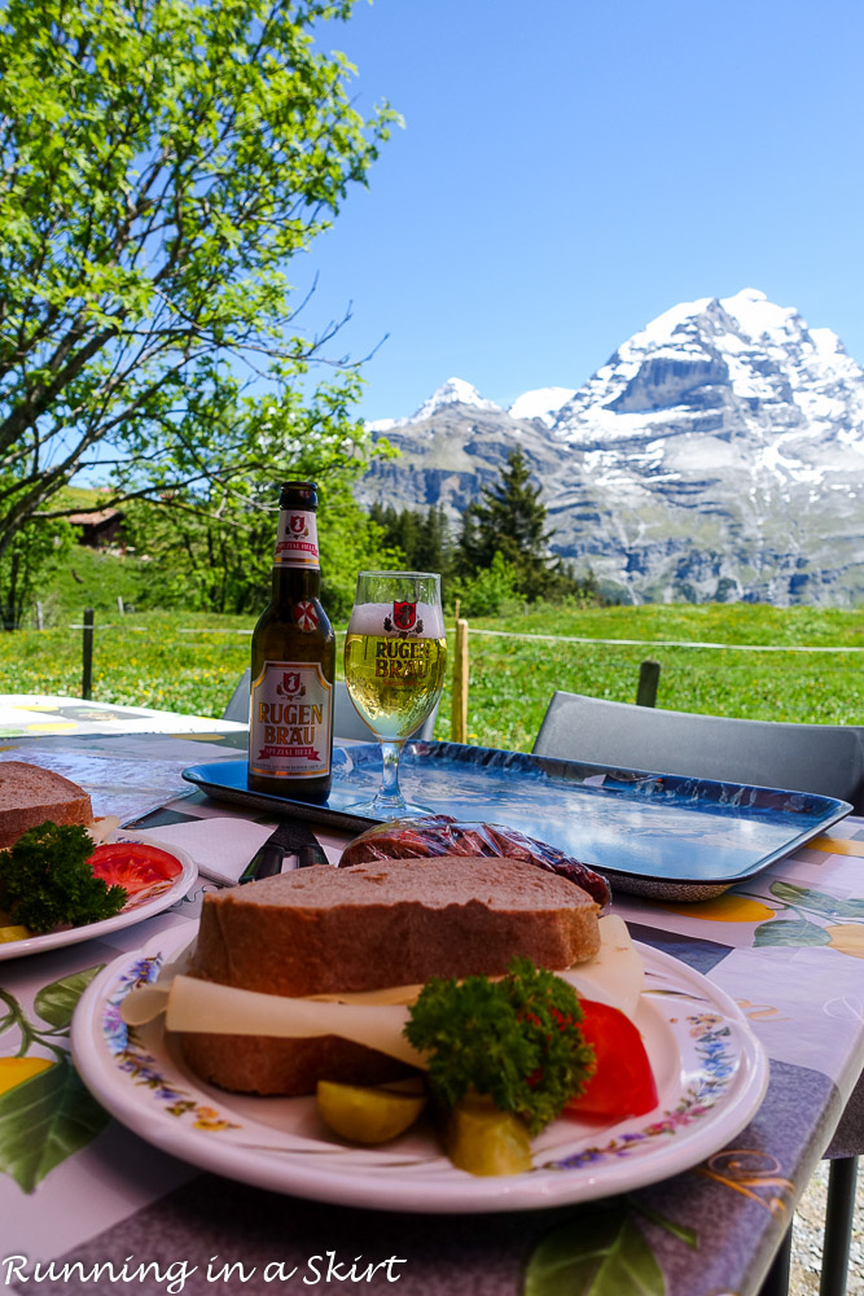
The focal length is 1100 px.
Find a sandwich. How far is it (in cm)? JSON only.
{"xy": [356, 960], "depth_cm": 40.0}
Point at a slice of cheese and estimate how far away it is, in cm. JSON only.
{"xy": [286, 1018], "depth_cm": 36.3}
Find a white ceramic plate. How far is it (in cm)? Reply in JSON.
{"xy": [413, 1161], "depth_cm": 33.0}
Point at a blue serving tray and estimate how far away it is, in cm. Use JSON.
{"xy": [571, 809], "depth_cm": 80.4}
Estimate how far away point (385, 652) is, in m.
0.787
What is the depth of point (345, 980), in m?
0.397
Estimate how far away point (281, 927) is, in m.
0.391
